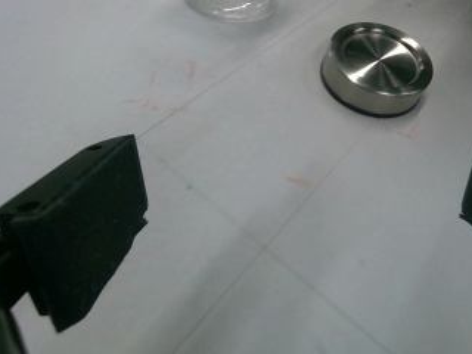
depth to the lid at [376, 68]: 21.2 cm.
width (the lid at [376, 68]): 6.9 cm.
